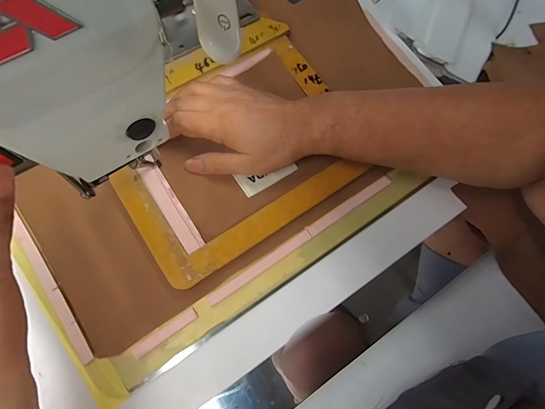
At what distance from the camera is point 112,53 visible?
5.13 inches

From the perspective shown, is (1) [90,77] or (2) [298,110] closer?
(1) [90,77]

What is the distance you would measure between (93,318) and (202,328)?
9.2 cm

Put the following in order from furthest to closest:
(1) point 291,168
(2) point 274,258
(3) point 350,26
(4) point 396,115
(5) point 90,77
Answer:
(3) point 350,26
(1) point 291,168
(2) point 274,258
(4) point 396,115
(5) point 90,77

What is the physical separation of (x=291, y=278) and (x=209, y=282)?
0.072 m

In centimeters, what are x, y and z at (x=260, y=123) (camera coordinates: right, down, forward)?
(-1.1, -7.1, 26.9)

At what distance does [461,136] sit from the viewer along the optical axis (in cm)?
24.0

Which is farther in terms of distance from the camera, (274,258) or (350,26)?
(350,26)

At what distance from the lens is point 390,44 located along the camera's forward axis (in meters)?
0.358

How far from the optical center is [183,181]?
0.972 ft

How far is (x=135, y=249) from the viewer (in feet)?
0.912

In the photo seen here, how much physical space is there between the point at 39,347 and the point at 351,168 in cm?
31.2

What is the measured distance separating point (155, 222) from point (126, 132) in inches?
4.33

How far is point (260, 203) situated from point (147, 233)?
0.107 metres

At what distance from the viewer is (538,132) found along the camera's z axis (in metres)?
0.225

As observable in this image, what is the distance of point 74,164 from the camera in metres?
0.185

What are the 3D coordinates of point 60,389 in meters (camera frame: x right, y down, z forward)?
(-0.168, 0.146, 0.242)

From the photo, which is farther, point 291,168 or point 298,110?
point 291,168

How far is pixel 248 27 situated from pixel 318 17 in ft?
0.338

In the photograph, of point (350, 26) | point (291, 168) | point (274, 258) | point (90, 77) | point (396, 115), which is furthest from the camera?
point (350, 26)

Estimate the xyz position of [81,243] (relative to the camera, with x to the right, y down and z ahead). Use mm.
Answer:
(-172, 35, 276)

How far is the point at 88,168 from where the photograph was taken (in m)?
0.196

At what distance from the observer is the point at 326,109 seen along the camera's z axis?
10.46 inches
